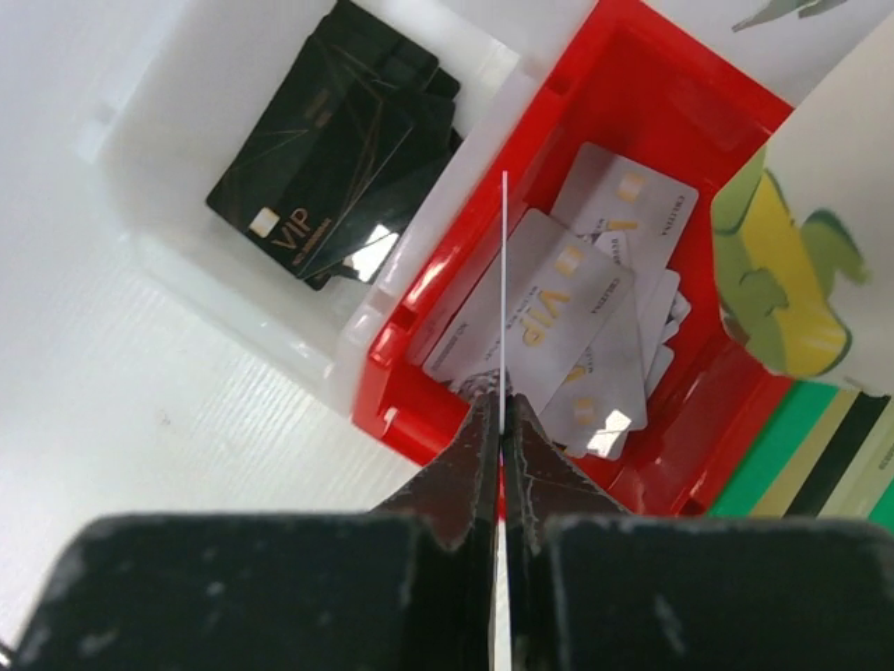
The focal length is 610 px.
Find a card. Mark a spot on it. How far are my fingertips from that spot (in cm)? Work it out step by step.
Where the fingertips would meet: at (501, 405), depth ≈ 15.0 cm
Card: at (566, 283), depth ≈ 25.5 cm
Ahead = object depth − fingertip depth = 25.5 − 15.0 = 10.5 cm
Right of the fingertips ≈ 2.6 cm
Down from the fingertips ≈ -4.0 cm
Straight-line distance = √(ahead² + right² + down²) = √(10.5² + 2.6² + (-4.0)²) = 11.5 cm
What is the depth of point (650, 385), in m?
0.258
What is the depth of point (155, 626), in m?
0.030
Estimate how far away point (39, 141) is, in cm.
27.8
